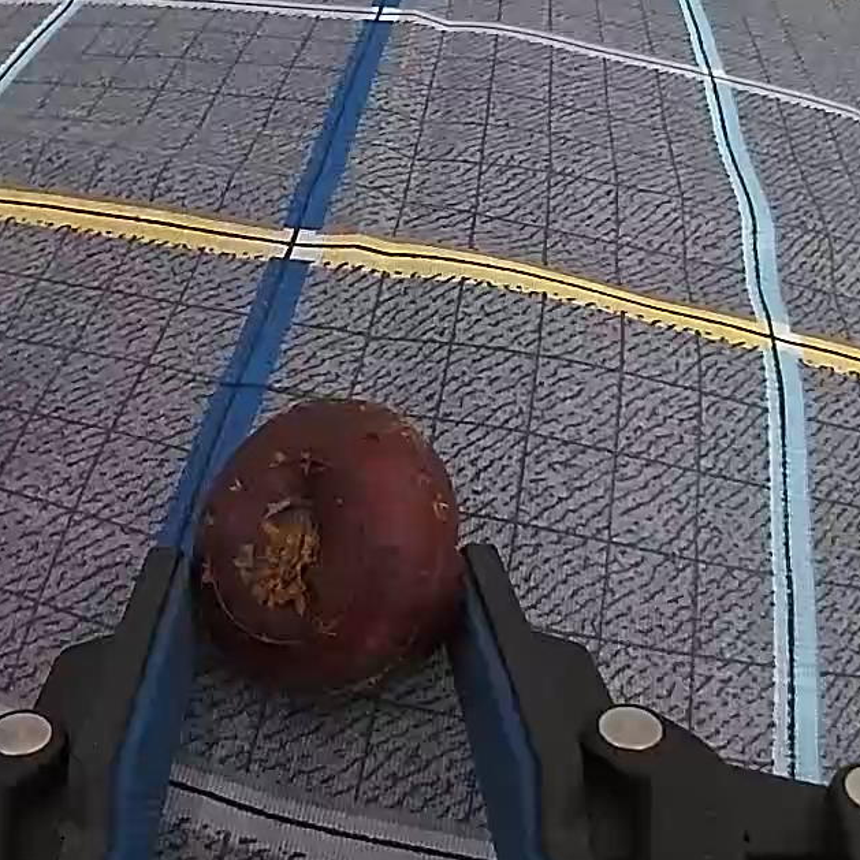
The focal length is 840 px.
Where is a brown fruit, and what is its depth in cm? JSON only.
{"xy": [326, 550], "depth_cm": 10.5}
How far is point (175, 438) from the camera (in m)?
0.147
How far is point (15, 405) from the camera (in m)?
0.152
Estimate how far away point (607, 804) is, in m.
0.069
